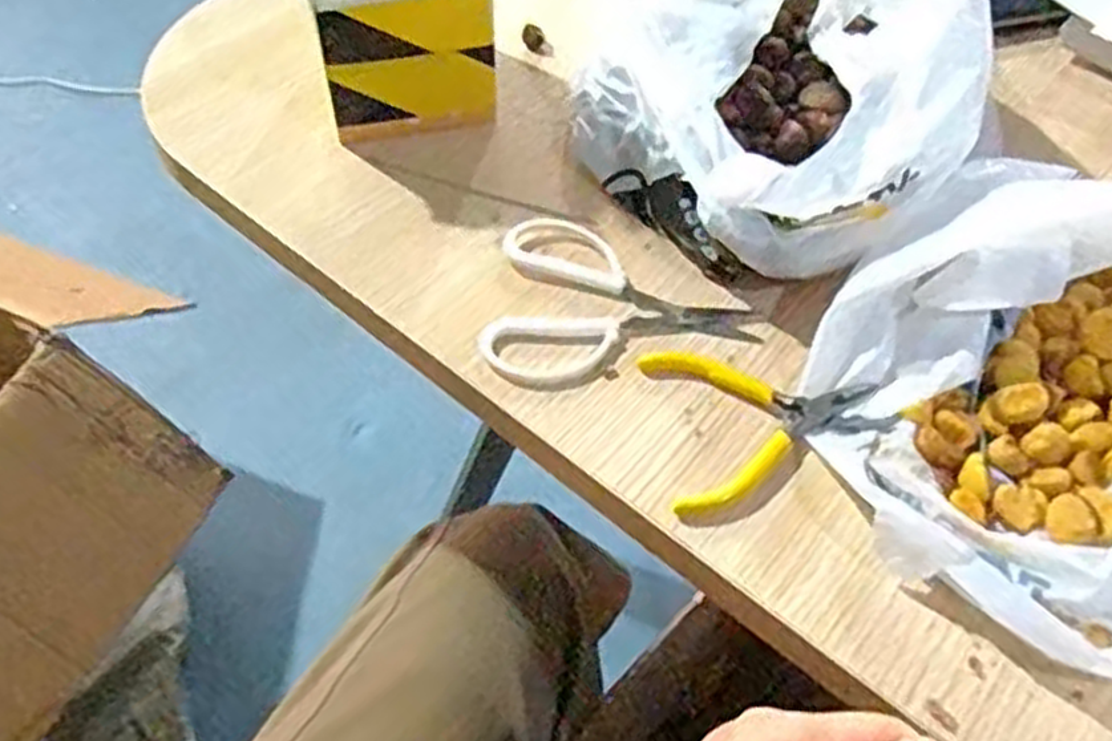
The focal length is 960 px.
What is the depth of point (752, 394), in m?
0.457
